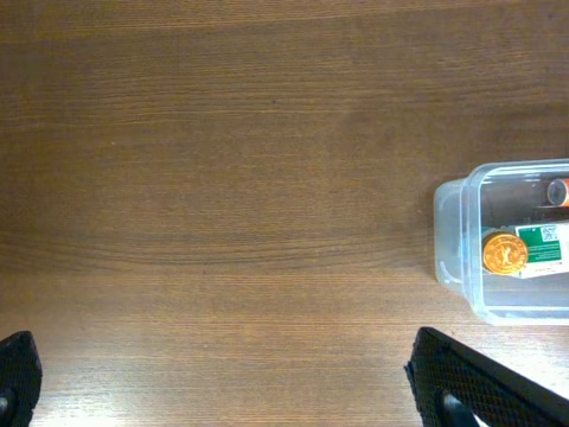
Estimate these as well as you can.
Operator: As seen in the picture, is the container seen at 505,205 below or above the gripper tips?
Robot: In the picture, the container seen at 505,205 is above the gripper tips.
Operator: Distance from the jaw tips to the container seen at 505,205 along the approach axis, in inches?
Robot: Still 11.6 in.
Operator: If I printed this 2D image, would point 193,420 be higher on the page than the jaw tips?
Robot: No.
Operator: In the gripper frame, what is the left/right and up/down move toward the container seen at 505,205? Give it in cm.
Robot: It's 29.2 cm right and 9.6 cm down in the gripper's frame.
